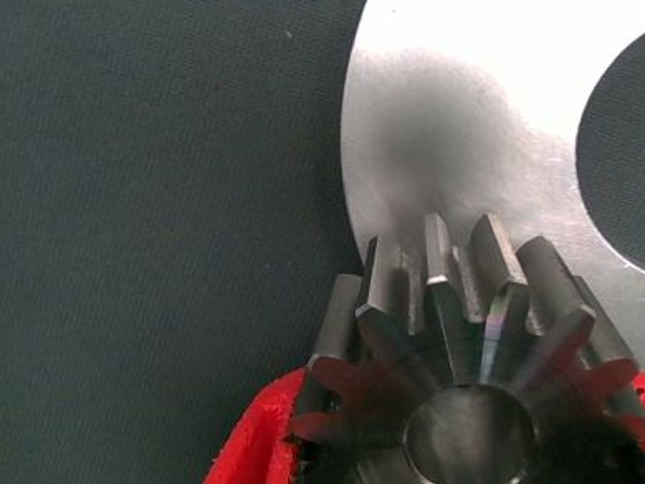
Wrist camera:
> Need depth of the spot at 485,53 from the camera. I need it in m.
roughly 0.108m
> What's the distance to the silver pin at 470,438 from the camera position, in m?
roughly 0.077m
> Let me know how far beyond the spot at 32,86 the spot at 35,428 sits along the viewing direction. I need it in m.
roughly 0.021m
> Depth reading at the spot at 410,71, in m?
roughly 0.111m
> How far away does the spot at 460,329 sit from the point where this was shot, in m?
roughly 0.071m
> How far is the spot at 106,187 from me, looking through this camera, in m?
roughly 0.135m
